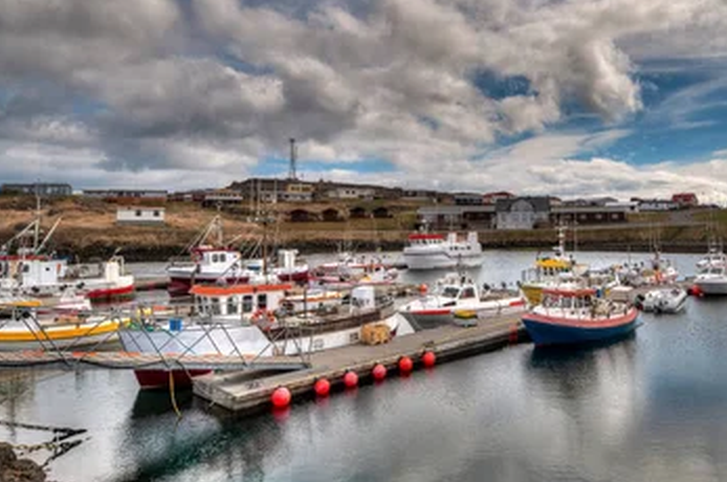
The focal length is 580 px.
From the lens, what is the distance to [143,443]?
21.4 m

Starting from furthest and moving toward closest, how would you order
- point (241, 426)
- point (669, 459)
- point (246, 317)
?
point (246, 317) > point (241, 426) > point (669, 459)

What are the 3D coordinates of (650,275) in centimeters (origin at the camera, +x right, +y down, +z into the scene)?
(2985, 375, 5644)

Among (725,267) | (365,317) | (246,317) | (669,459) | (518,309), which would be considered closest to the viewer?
(669,459)

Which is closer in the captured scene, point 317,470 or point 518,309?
point 317,470

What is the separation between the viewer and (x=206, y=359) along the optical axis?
25696mm

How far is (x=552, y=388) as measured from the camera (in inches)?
1028

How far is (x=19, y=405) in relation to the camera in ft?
86.8

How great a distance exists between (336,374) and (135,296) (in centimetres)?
3675

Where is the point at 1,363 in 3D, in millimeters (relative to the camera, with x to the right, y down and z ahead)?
(-12981, 4401, 23908)

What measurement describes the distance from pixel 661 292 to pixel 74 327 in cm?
4060

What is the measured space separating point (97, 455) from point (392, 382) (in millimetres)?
11755

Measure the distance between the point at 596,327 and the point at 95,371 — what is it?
26509 mm

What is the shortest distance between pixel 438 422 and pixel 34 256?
146ft

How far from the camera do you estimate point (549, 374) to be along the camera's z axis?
28479 mm

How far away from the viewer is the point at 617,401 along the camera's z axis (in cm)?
2372

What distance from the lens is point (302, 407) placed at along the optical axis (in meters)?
24.0

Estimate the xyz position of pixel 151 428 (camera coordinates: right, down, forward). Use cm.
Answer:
(-735, 668, 2278)

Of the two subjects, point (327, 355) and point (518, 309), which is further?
point (518, 309)

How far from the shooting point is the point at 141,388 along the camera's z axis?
27.3 metres

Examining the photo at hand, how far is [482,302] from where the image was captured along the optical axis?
1523 inches

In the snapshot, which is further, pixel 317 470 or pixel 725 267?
pixel 725 267

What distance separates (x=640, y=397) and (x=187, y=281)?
43.8 metres
